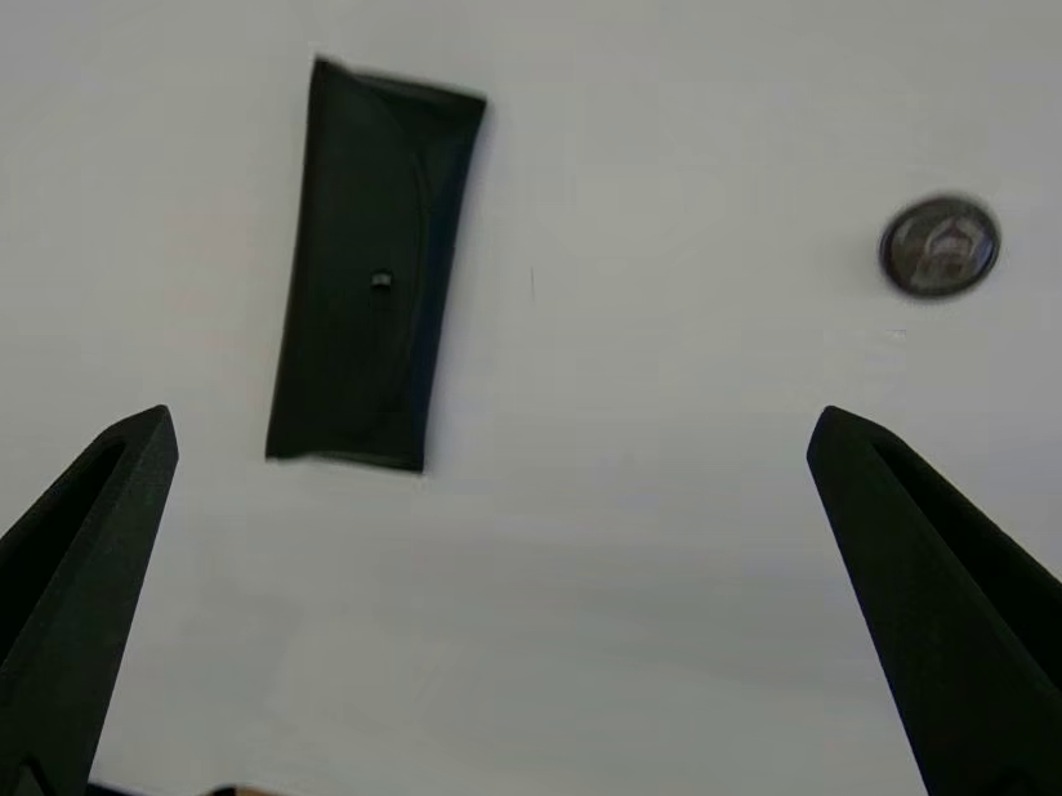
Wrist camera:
case (x, y)	(374, 264)
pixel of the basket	Basket not found
